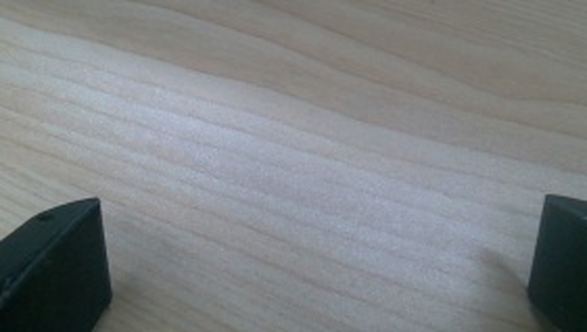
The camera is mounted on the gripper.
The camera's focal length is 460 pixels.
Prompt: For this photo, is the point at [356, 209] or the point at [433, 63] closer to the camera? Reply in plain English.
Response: I'd say the point at [356, 209].

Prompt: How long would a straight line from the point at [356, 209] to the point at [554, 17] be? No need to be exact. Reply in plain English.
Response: approx 12 centimeters

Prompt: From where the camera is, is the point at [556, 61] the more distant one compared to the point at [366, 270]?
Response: yes

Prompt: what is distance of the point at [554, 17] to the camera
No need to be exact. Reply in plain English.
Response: Close to 19 centimeters.

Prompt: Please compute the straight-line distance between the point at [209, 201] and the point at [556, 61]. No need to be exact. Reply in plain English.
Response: Somewhere around 14 centimeters.

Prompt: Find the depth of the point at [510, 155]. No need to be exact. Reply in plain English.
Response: Maybe 16 centimeters.

